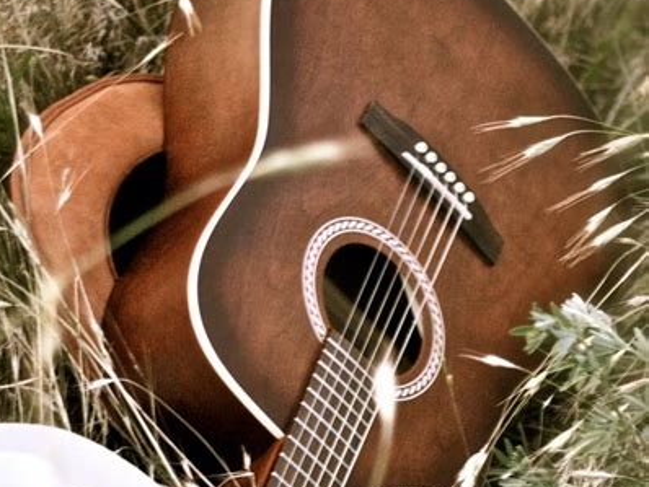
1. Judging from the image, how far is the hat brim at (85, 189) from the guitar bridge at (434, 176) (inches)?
11.7 in
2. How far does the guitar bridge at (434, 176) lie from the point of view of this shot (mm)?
1654 mm
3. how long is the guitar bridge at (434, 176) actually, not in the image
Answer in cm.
16.7 cm
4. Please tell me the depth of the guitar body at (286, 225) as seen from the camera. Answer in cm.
155.0 cm
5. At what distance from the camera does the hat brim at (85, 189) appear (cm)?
164.5 cm
